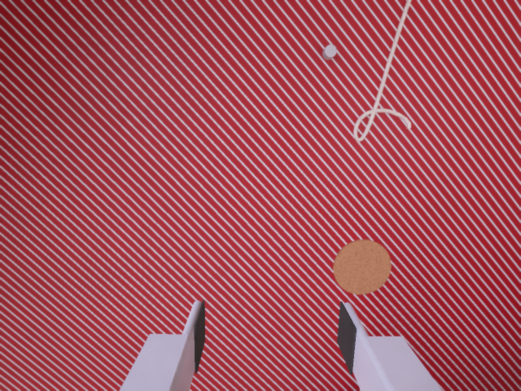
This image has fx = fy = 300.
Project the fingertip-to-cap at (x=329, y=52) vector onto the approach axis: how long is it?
about 280 mm

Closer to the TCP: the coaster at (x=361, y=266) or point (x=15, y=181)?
the coaster at (x=361, y=266)

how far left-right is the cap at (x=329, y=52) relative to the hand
right by 88 mm

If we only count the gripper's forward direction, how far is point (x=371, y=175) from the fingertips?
about 293 mm

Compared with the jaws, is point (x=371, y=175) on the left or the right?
right

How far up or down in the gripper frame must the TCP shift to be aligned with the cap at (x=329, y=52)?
up by 192 mm

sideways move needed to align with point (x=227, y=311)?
left by 51 mm

